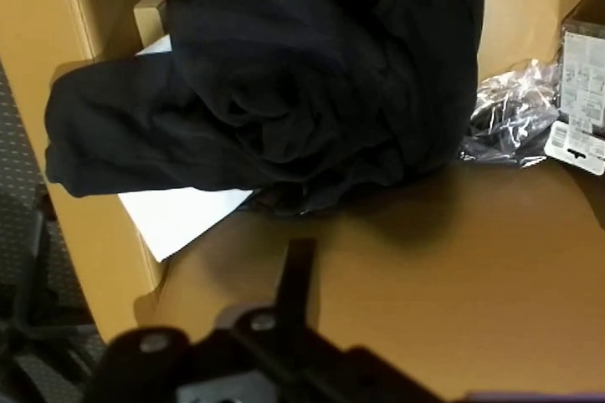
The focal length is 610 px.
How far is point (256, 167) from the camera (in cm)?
61.4
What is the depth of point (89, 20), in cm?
56.8
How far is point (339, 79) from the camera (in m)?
0.627
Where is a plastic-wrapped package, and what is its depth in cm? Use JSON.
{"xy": [516, 114], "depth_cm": 79.4}
